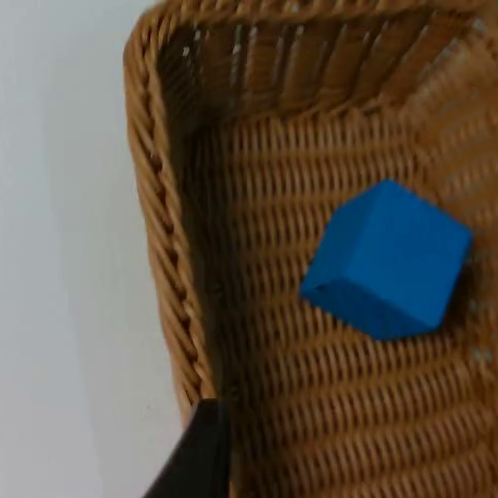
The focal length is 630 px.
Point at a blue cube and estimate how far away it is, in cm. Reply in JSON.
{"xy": [386, 260], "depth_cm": 28.1}
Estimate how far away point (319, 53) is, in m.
0.32
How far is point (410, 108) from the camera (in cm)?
35.9
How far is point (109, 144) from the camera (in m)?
0.32
